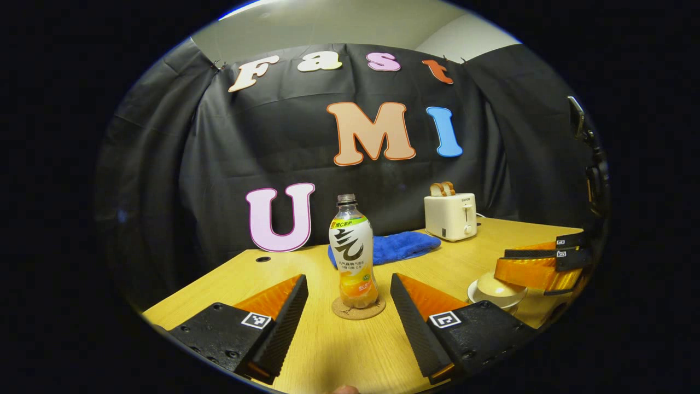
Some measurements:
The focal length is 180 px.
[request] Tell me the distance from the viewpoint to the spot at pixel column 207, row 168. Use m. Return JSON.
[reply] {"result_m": 0.553}
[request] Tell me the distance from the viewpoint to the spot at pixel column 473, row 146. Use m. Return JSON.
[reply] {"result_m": 0.724}
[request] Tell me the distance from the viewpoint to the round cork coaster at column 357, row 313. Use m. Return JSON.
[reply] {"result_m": 0.218}
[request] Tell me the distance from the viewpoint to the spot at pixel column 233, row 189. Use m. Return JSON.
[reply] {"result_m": 0.592}
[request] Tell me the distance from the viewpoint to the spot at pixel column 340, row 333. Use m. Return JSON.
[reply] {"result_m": 0.173}
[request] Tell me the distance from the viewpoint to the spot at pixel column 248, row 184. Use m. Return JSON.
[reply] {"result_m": 0.607}
